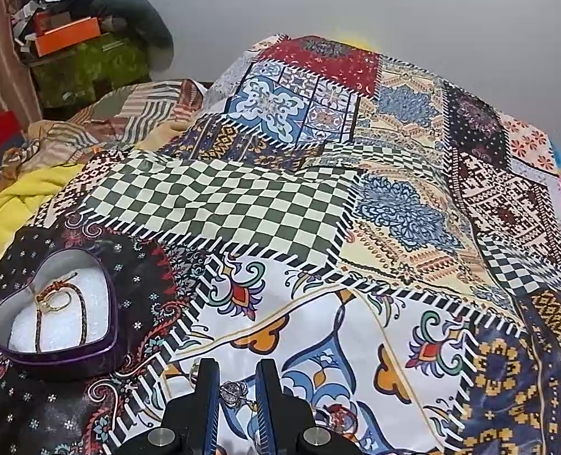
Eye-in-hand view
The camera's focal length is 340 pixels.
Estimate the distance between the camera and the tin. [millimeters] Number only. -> 201
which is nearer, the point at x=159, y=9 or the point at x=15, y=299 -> point at x=15, y=299
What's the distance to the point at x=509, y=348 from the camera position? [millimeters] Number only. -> 200
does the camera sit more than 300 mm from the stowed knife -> not found
